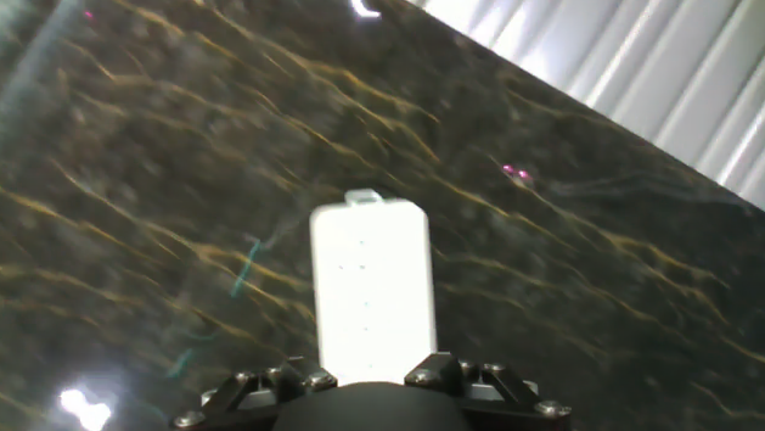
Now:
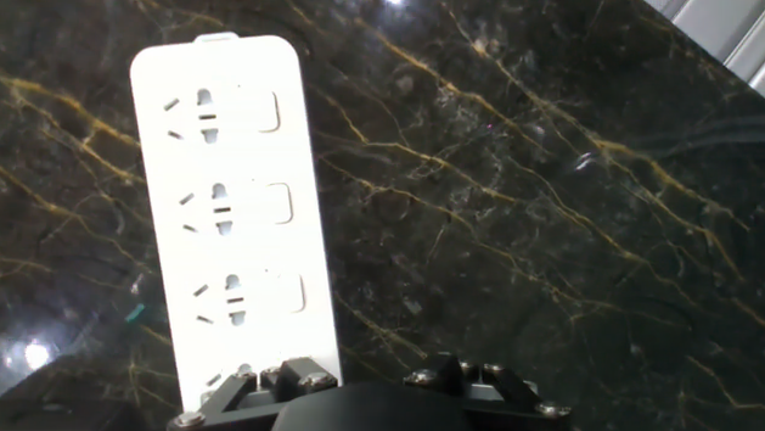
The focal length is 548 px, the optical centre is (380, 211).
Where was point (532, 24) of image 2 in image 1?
[554, 160]
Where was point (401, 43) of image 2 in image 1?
[463, 185]
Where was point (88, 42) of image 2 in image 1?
[248, 214]
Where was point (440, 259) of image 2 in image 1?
[505, 335]
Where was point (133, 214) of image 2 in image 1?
[288, 329]
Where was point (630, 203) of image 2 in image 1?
[638, 279]
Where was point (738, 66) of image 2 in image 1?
[709, 168]
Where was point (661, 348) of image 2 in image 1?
[671, 380]
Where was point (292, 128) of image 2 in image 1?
[400, 265]
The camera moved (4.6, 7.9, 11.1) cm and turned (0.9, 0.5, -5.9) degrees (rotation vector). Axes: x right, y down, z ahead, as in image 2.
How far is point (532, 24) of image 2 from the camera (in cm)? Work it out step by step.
In image 1: (554, 160)
Lens distortion: small
With the camera's turn undone = (554, 160) rotated by (-0.9, -0.5, 5.9) degrees = (552, 187)
Shift in y = 187 - 24 = 163 px
Pixels from centre = 187 - 211 = -24 px
Depth = (focal length · move down - pixels from centre · move ahead) / shift = (548 · 7.9 - (-24) · 11.1) / 163 = (4329.2 - (-266.4)) / 163 = 4595.6 / 163 = 28.2 cm
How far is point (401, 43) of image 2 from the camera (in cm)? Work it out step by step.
In image 1: (463, 185)
Lens distortion: small
With the camera's turn undone = (463, 185) rotated by (-0.9, -0.5, 5.9) degrees = (460, 202)
Shift in y = 202 - 43 = 159 px
Pixels from centre = 202 - 211 = -9 px
Depth = (focal length · move down - pixels from centre · move ahead) / shift = (548 · 7.9 - (-9) · 11.1) / 159 = (4329.2 - (-99.9)) / 159 = 4429.1 / 159 = 27.9 cm
